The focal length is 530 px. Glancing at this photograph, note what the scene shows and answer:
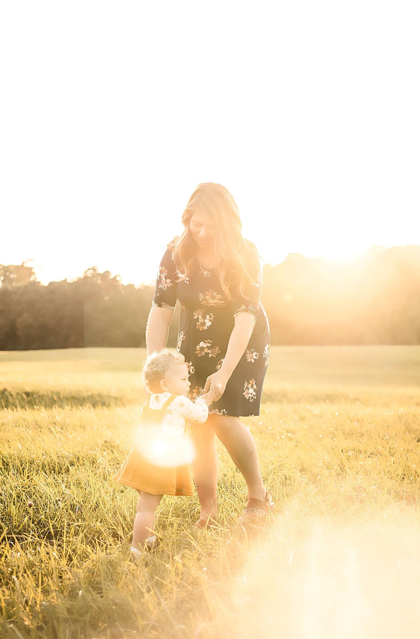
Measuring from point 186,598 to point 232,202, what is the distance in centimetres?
219

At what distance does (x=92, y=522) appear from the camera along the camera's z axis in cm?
346

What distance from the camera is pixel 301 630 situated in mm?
2061

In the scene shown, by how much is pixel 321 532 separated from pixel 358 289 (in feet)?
98.9

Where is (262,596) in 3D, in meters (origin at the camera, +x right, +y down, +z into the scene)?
(0.23, 1.22, 2.34)

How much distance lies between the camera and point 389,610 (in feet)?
7.19

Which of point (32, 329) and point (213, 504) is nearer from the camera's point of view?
point (213, 504)

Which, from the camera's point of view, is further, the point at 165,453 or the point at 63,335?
the point at 63,335

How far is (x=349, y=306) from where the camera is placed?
31820 millimetres

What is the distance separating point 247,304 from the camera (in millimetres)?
3448

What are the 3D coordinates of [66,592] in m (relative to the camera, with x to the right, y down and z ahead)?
(-0.67, 1.27, 2.49)

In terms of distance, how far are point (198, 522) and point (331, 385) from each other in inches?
414

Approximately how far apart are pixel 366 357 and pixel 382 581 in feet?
64.6

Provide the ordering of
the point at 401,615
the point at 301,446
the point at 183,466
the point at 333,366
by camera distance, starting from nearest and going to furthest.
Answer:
the point at 401,615 < the point at 183,466 < the point at 301,446 < the point at 333,366

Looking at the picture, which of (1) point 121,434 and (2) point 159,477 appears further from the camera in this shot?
(1) point 121,434

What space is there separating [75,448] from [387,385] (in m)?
10.9

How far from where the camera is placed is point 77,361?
20606 mm

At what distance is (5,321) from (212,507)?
33.1 meters

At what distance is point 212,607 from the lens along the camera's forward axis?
2219mm

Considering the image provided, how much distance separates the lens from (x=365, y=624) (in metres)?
2.10

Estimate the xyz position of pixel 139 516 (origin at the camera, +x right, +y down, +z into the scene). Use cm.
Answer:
(-40, 113, 308)

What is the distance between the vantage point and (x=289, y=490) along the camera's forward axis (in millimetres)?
4153

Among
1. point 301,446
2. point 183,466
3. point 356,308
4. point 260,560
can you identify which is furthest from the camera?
point 356,308
